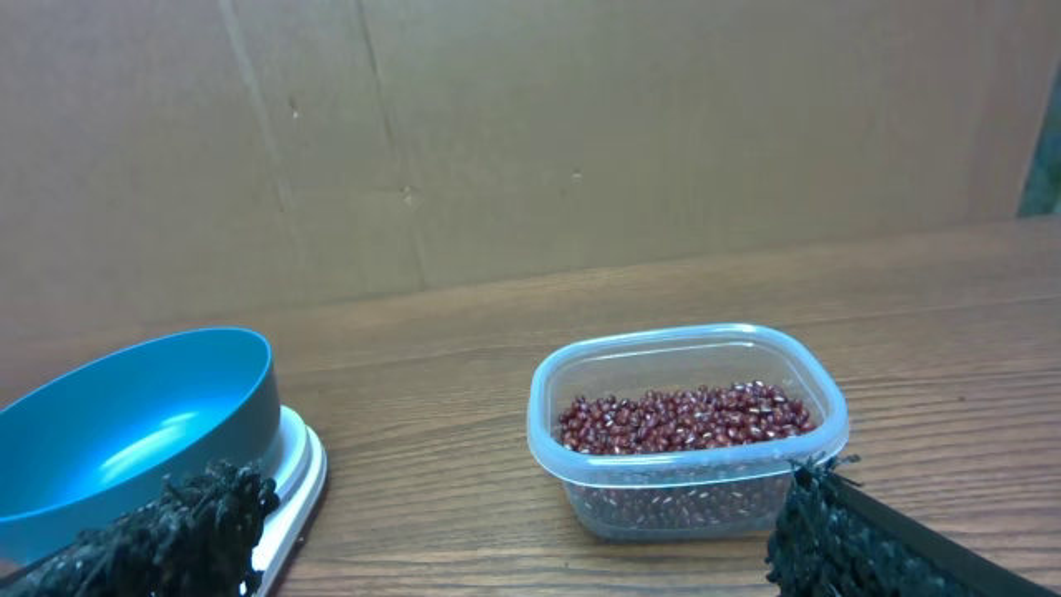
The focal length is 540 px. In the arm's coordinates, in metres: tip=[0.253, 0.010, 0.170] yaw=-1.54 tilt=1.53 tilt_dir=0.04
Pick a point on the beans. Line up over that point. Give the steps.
Beans: pixel (688, 420)
Going straight down, the gripper lands: below the image
Offset right in the image ≈ 0.070 m
Offset up in the image ≈ 0.170 m
Image right, in the arm's axes = (cos(yaw), sin(yaw)) = (cos(-1.54), sin(-1.54)) = (0.031, -1.000)
Image up, in the arm's axes = (-sin(yaw), cos(yaw)) = (1.000, 0.031)
Move = offset right × image right + offset up × image up = 0.070 × (0.031, -1.000) + 0.170 × (1.000, 0.031) = (0.172, -0.065) m
Target = tip + move = (0.253, 0.010) + (0.172, -0.065) = (0.425, -0.055) m
Distance to move = √(0.172² + (-0.065)²) = 0.184 m
Lined up before moving (within 0.02 m)? 0.184 ≥ 0.02, so no
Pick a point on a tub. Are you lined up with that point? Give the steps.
Tub: pixel (688, 496)
Going straight down, the gripper lands: below the image
Offset right in the image ≈ 0.058 m
Offset up in the image ≈ 0.119 m
Image right, in the arm's axes = (cos(yaw), sin(yaw)) = (cos(-1.54), sin(-1.54)) = (0.031, -1.000)
Image up, in the arm's axes = (-sin(yaw), cos(yaw)) = (1.000, 0.031)
Move = offset right × image right + offset up × image up = 0.058 × (0.031, -1.000) + 0.119 × (1.000, 0.031) = (0.121, -0.054) m
Target = tip + move = (0.253, 0.010) + (0.121, -0.054) = (0.374, -0.044) m
Distance to move = √(0.121² + (-0.054)²) = 0.133 m
Lined up (within 0.02 m)? 0.133 ≥ 0.02, so no
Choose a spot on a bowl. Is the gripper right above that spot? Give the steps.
Bowl: pixel (135, 433)
Going straight down, the gripper lands: below the image
Offset right in the image ≈ -0.297 m
Offset up in the image ≈ 0.215 m
Image right, in the arm's axes = (cos(yaw), sin(yaw)) = (cos(-1.54), sin(-1.54)) = (0.031, -1.000)
Image up, in the arm's axes = (-sin(yaw), cos(yaw)) = (1.000, 0.031)
Move = offset right × image right + offset up × image up = -0.297 × (0.031, -1.000) + 0.215 × (1.000, 0.031) = (0.206, 0.304) m
Target = tip + move = (0.253, 0.010) + (0.206, 0.304) = (0.459, 0.314) m
Distance to move = √(0.206² + 0.304²) = 0.367 m
Lined up (within 0.02 m)? 0.367 ≥ 0.02, so no
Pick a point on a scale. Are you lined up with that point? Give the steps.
Scale: pixel (299, 465)
Going straight down, the gripper lands: below the image
Offset right in the image ≈ -0.171 m
Offset up in the image ≈ 0.186 m
Image right, in the arm's axes = (cos(yaw), sin(yaw)) = (cos(-1.54), sin(-1.54)) = (0.031, -1.000)
Image up, in the arm's axes = (-sin(yaw), cos(yaw)) = (1.000, 0.031)
Move = offset right × image right + offset up × image up = -0.171 × (0.031, -1.000) + 0.186 × (1.000, 0.031) = (0.181, 0.177) m
Target = tip + move = (0.253, 0.010) + (0.181, 0.177) = (0.434, 0.187) m
Distance to move = √(0.181² + 0.177²) = 0.253 m
Lined up (within 0.02 m)? 0.253 ≥ 0.02, so no
